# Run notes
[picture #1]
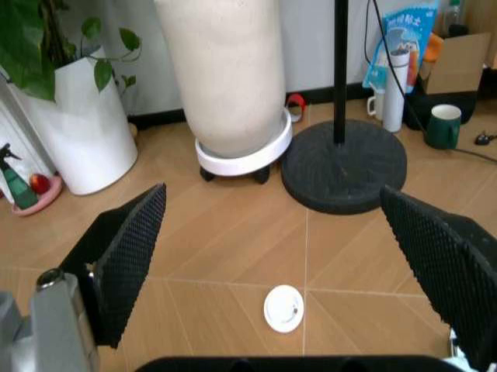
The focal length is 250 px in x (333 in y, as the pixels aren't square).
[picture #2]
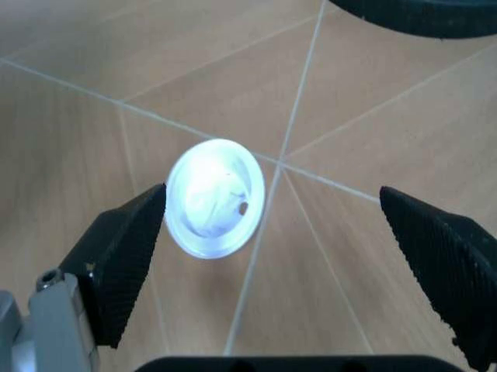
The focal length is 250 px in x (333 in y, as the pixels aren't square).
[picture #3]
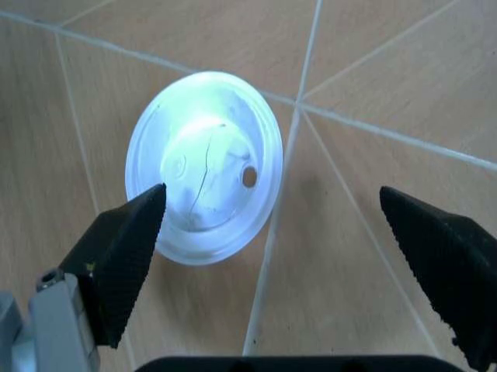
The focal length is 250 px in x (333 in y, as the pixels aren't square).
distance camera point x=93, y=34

0.214 m

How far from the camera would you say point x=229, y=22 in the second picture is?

0.371 m

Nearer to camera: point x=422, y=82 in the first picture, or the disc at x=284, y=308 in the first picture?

the disc at x=284, y=308 in the first picture

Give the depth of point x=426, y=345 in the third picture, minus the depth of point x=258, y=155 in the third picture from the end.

-0.745 m

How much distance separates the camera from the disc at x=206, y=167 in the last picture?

0.170 m

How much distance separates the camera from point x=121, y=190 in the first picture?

1.130 m

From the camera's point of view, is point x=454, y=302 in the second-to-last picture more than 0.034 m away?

yes

